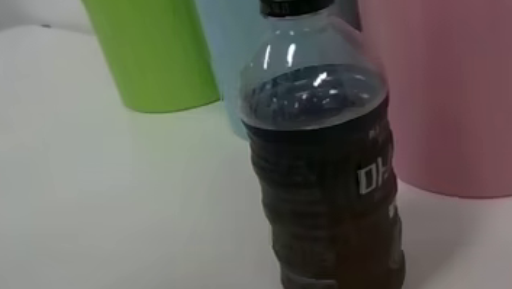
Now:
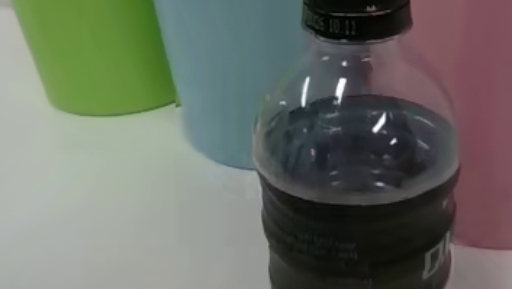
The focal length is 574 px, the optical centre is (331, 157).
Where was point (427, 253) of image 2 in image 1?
[360, 171]
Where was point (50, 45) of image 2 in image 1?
[120, 56]
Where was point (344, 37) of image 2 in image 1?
[286, 15]
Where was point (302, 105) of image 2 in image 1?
[264, 67]
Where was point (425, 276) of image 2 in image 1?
[363, 191]
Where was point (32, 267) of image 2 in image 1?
[105, 223]
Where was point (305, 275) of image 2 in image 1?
[277, 190]
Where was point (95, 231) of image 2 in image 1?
[153, 196]
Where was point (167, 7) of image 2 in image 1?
[205, 17]
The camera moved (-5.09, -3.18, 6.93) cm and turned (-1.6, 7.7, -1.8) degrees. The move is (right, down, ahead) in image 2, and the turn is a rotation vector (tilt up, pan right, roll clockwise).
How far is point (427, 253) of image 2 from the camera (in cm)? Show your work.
Same point in image 1: (360, 171)
Lens distortion: small
Corrected for the turn = (360, 171) rotated by (1.6, -7.7, 1.8) degrees = (283, 155)
Disparity in x = 283 − 427 = -144 px
Pixels from centre = 283 − 331 = -48 px
Depth = (focal length × move right − pixels from centre × move ahead) ÷ disparity = (574 × (-5.09) − (-48) × 6.93) ÷ (-144) = (-2921.66 − (-332.64)) ÷ (-144) = -2589.02 ÷ (-144) = 18.0 cm
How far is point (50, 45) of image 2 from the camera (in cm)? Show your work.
Same point in image 1: (120, 56)
Lens distortion: small
Corrected for the turn = (120, 56) rotated by (1.6, -7.7, 1.8) degrees = (30, 24)
Disparity in y = 24 − 45 = -21 px
Pixels from centre = 24 − 157 = -133 px
Depth = (focal length × move down − pixels from centre × move ahead) ÷ disparity = (574 × (-3.18) − (-133) × 6.93) ÷ (-21) = (-1825.32 − (-921.69)) ÷ (-21) = -903.63 ÷ (-21) = 43.0 cm
